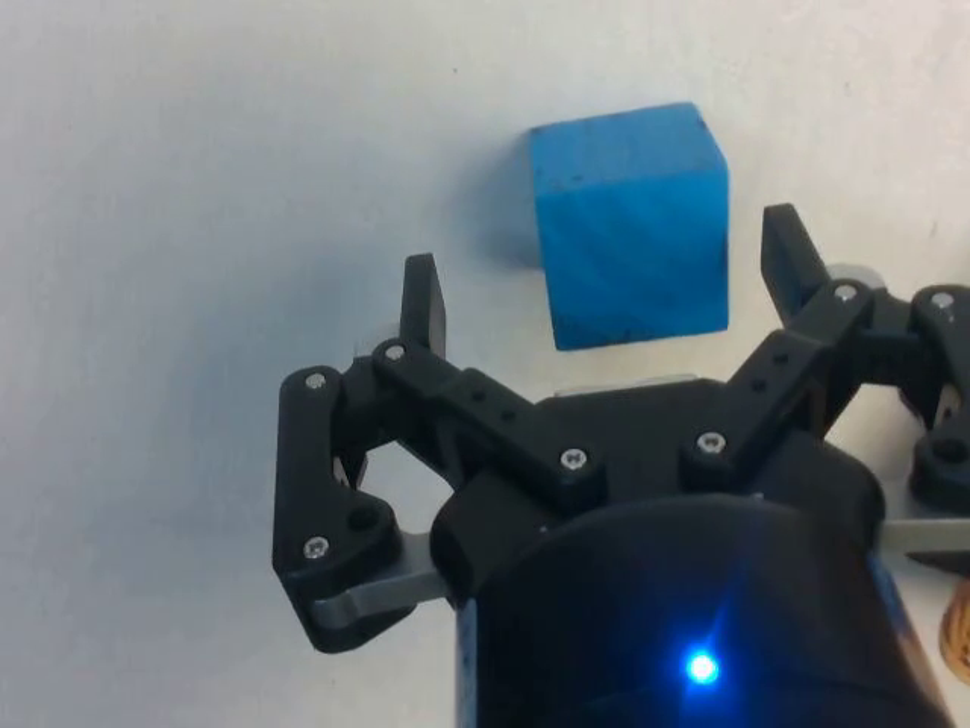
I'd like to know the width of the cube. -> It's about 4.9 cm across.
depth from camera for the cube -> Somewhere near 23.8 cm.
